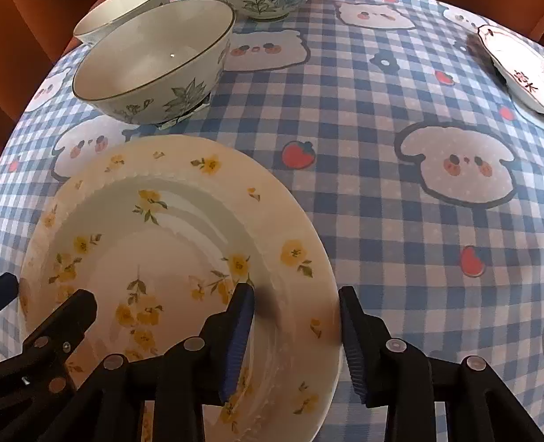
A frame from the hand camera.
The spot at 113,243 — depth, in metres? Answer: Close to 0.138 m.
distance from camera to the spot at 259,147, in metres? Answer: That's 0.185 m.
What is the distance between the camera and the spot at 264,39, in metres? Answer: It's 0.234 m away.
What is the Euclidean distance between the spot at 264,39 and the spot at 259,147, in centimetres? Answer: It's about 14.2 cm.
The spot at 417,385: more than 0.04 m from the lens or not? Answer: yes
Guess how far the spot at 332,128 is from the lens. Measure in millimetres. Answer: 186 mm.
